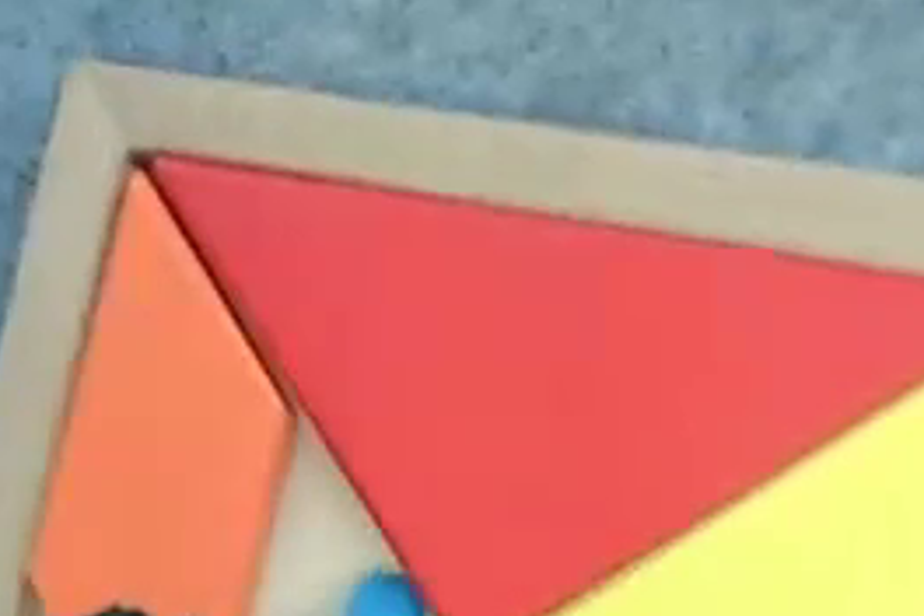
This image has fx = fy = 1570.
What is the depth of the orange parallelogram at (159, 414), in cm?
18.7
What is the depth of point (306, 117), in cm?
17.8
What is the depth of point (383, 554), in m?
0.175
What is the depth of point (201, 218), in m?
0.179
